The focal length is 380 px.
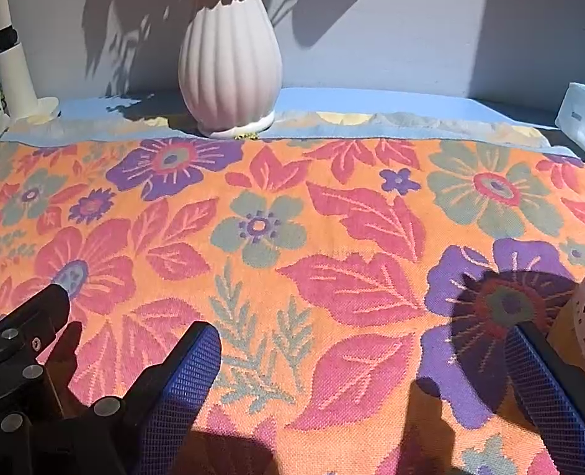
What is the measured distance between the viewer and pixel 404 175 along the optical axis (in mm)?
256

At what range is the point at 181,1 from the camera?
1.268 feet

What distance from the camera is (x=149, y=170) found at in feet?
0.93

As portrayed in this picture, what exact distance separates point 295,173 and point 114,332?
6.27 inches

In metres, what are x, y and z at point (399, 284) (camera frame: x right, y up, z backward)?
(0.054, -0.024, -0.189)

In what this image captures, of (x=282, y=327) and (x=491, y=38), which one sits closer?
(x=282, y=327)

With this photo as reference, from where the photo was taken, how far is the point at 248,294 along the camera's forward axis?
0.631ft

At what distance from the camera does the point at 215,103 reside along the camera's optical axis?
0.990 ft

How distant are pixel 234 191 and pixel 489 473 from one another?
21.9 centimetres

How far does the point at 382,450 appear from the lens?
12.9 centimetres

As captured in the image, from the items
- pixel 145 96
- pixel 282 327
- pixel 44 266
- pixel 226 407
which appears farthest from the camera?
pixel 145 96

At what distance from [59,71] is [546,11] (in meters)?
0.67

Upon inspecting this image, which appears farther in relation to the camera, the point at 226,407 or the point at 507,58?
the point at 507,58

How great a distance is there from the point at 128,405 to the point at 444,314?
0.15 meters

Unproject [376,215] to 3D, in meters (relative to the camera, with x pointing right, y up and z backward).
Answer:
(0.051, 0.013, -0.228)

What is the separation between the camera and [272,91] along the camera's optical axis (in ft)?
1.03

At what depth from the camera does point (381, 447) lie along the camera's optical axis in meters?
0.13

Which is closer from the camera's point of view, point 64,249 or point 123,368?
point 123,368

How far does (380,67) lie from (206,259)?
1.017 ft

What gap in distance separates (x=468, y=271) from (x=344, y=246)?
0.07 meters

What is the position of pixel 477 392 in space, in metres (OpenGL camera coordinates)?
(0.076, -0.068, -0.139)

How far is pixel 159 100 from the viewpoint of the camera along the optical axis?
0.41m

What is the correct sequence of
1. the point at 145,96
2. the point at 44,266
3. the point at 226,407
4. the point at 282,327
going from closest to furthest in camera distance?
the point at 226,407
the point at 282,327
the point at 44,266
the point at 145,96
